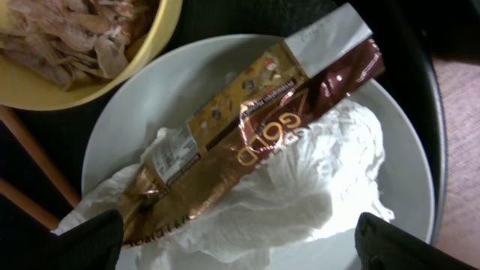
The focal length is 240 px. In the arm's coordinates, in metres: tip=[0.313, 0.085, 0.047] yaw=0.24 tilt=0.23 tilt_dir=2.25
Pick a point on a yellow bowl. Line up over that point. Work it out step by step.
Yellow bowl: at (28, 93)
Going straight down, the gripper lands at: (241, 203)
Error right in the image: about -0.098 m
Error up in the image: about 0.050 m
Image right, in the arm's axes = (cos(yaw), sin(yaw)) = (cos(0.24), sin(0.24)) = (0.971, 0.238)
Image up, in the arm's axes = (-sin(yaw), cos(yaw)) = (-0.238, 0.971)
Move = error right * image right + error up * image up = -0.098 * (0.971, 0.238) + 0.050 * (-0.238, 0.971) = (-0.107, 0.025) m
New position = tip + move = (0.313, 0.085) + (-0.107, 0.025) = (0.206, 0.110) m
Length of the move = sqrt((-0.107)^2 + 0.025^2) = 0.110 m
Lined up before moving (within 0.02 m)? 0.110 >= 0.02, so no
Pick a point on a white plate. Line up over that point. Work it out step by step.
White plate: at (177, 83)
Going straight down, the gripper lands at: (241, 203)
Error right in the image: about -0.034 m
Error up in the image: about 0.053 m
Image right, in the arm's axes = (cos(yaw), sin(yaw)) = (cos(0.24), sin(0.24)) = (0.971, 0.238)
Image up, in the arm's axes = (-sin(yaw), cos(yaw)) = (-0.238, 0.971)
Move = error right * image right + error up * image up = -0.034 * (0.971, 0.238) + 0.053 * (-0.238, 0.971) = (-0.046, 0.043) m
New position = tip + move = (0.313, 0.085) + (-0.046, 0.043) = (0.267, 0.128) m
Length of the move = sqrt((-0.046)^2 + 0.043^2) = 0.063 m
Lined up before moving (within 0.02 m)? 0.063 >= 0.02, so no
